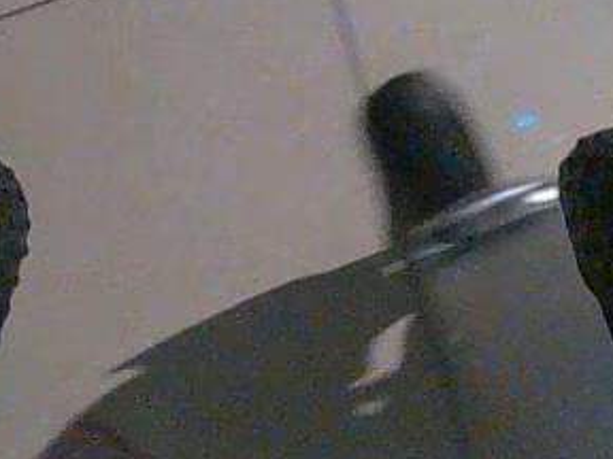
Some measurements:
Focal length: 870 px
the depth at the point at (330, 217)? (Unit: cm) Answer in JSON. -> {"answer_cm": 63.7}
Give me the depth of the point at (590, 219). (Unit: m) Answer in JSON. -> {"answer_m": 0.099}
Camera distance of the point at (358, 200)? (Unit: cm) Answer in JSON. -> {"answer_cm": 63.4}
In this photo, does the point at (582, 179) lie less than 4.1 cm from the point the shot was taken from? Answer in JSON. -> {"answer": false}
